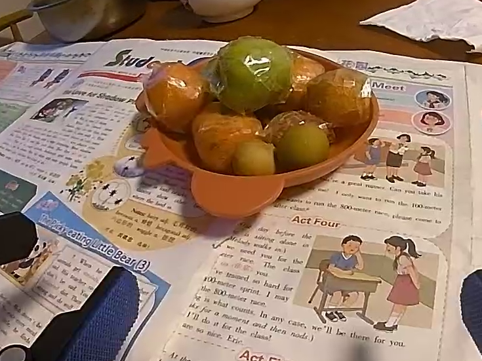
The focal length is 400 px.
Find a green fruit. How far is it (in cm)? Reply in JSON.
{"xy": [301, 145], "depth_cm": 20.0}
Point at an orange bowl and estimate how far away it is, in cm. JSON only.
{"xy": [225, 195], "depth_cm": 19.0}
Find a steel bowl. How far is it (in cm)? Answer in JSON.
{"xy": [105, 0], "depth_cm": 41.3}
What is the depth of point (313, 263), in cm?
18.6
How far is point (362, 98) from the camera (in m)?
0.224
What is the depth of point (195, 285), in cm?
18.1
